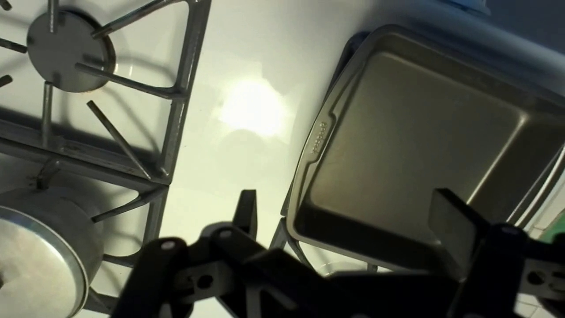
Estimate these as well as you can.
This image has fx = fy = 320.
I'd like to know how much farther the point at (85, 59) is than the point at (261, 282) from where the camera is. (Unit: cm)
25.0 centimetres
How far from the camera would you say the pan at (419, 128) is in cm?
37.4 centimetres
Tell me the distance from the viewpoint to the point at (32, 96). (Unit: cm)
37.9 centimetres
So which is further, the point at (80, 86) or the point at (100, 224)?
The point at (100, 224)
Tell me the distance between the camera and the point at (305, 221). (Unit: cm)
37.5 centimetres
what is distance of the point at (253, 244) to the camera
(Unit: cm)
10.8 centimetres
